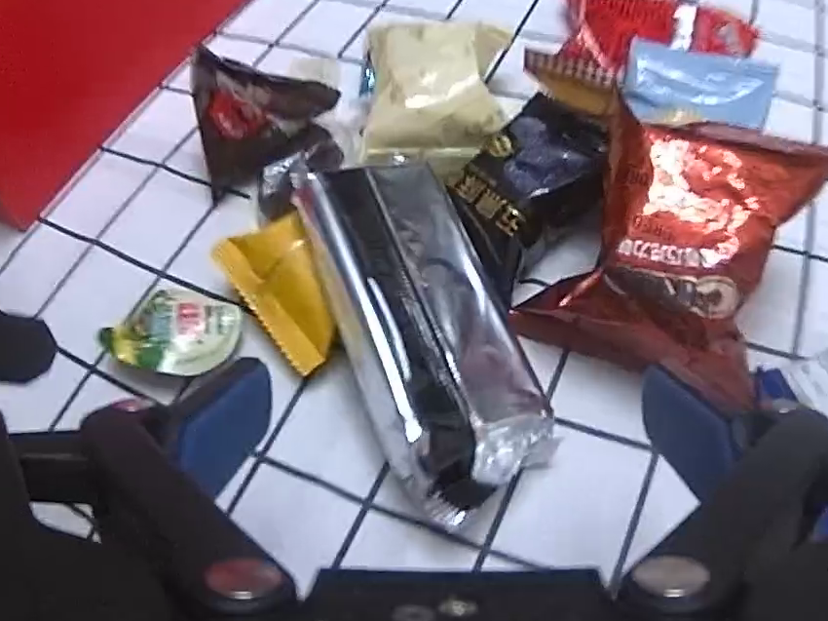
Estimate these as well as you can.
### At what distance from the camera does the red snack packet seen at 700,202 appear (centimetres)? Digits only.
21.1

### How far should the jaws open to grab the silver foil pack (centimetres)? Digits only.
4.8

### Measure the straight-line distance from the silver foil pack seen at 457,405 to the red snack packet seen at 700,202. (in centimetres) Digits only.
9.4

